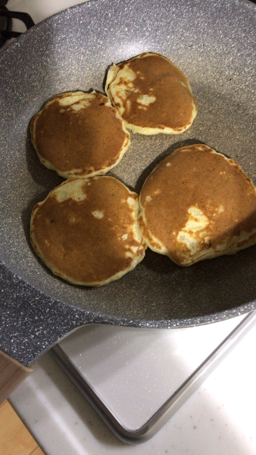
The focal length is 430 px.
range to the pancake seen at (89, 231) = 345 millimeters
lens-to-spot at (122, 373) distance = 335 millimeters
the spot at (107, 248) camera distance = 342 millimeters
the spot at (221, 223) depth from viewpoint = 348 millimeters
